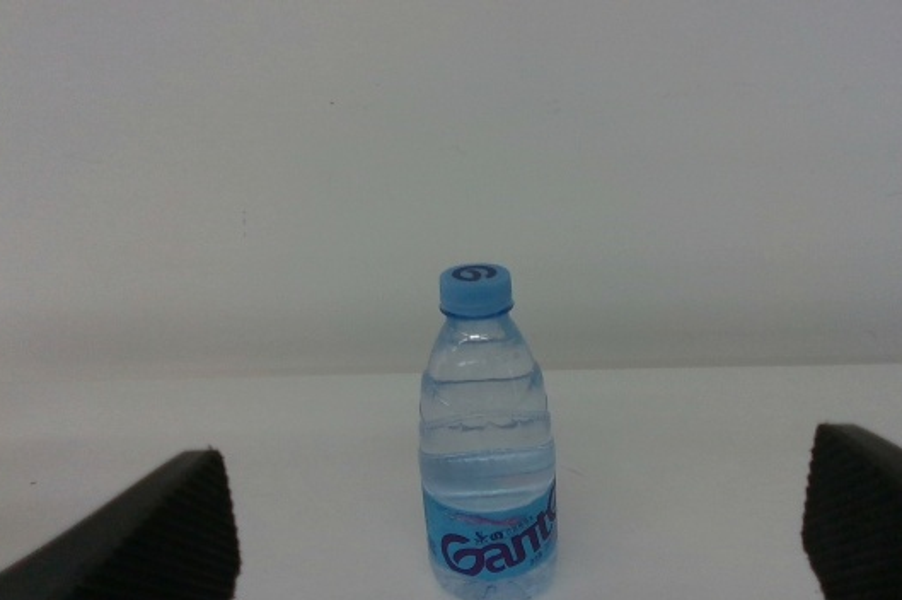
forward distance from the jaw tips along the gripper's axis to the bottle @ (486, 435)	19.3 centimeters
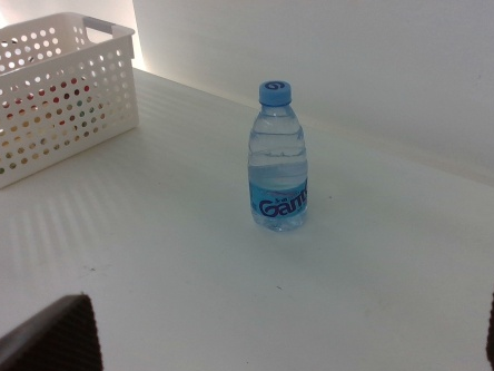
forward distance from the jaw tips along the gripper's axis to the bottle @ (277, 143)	39.7 centimeters
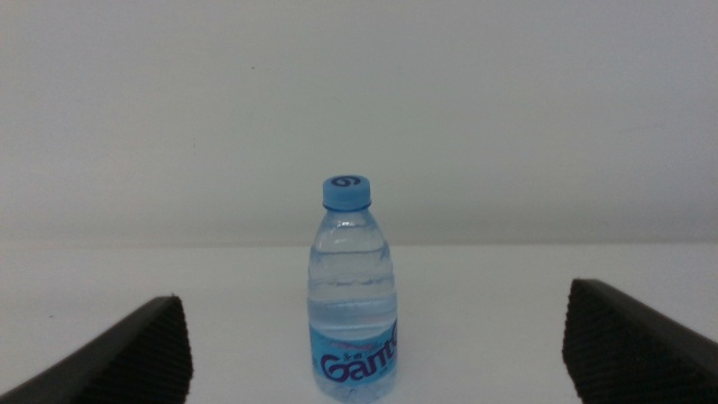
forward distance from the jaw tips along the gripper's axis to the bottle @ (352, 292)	19.2 centimeters
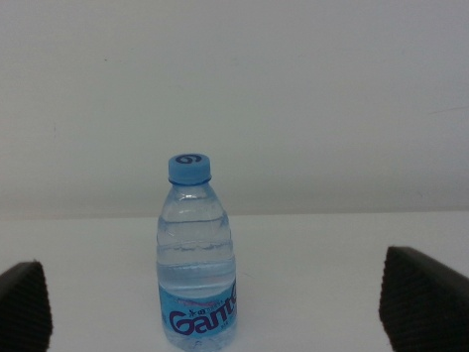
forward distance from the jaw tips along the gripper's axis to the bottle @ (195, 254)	19.4 centimeters
